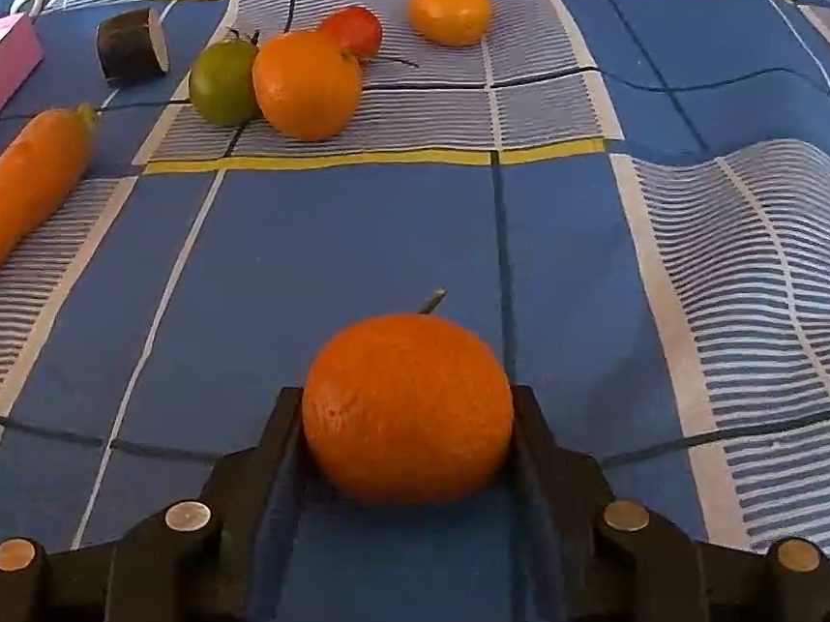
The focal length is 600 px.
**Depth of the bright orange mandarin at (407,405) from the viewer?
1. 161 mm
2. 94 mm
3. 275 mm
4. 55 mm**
2

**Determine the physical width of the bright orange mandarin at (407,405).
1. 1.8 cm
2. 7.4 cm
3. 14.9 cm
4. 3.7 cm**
4

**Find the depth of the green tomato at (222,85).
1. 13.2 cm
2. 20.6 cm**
2

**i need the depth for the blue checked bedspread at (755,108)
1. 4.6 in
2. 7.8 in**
2

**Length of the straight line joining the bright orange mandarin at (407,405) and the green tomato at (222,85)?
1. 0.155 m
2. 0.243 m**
1

